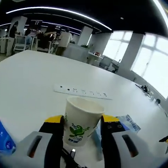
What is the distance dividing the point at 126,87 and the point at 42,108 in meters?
0.751

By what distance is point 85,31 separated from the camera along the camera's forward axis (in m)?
4.544

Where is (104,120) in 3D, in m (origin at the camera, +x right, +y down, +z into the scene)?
(0.028, 0.050, 0.089)

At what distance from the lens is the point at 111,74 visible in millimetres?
890

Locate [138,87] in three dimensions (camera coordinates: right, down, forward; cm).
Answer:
(96.1, 6.8, 103.3)

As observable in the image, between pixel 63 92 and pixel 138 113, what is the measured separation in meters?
0.448

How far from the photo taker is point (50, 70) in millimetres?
390

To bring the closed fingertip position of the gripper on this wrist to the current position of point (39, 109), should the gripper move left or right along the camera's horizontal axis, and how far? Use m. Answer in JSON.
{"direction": "left", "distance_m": 0.119}

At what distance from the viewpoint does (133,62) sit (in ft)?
7.274

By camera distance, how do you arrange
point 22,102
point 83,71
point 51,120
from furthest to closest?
1. point 83,71
2. point 22,102
3. point 51,120

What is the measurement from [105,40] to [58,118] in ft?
16.800

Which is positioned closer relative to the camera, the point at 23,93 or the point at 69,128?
the point at 69,128

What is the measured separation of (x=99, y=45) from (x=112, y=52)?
5.665 ft

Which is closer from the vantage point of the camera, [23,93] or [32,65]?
[23,93]

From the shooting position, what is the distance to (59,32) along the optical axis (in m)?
2.427

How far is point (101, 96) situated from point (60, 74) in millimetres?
244

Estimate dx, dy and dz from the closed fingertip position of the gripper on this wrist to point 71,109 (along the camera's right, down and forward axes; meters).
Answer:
(-0.011, -0.016, -0.035)

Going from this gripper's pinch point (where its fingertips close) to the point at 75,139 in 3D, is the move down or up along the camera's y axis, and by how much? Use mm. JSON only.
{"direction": "down", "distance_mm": 35}

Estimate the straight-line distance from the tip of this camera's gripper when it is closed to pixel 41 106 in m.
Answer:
0.134

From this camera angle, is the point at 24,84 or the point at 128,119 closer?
the point at 24,84

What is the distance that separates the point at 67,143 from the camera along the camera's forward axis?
0.303 ft

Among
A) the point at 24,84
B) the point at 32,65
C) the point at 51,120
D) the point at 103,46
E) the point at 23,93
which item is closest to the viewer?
the point at 51,120

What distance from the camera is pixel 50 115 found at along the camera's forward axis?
174 millimetres

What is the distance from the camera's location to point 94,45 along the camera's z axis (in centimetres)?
523.0

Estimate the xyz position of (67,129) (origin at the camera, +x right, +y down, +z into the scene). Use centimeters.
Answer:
(-2.4, 6.7, 9.2)

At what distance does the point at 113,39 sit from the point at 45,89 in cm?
441.8

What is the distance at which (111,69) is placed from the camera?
9.418ft
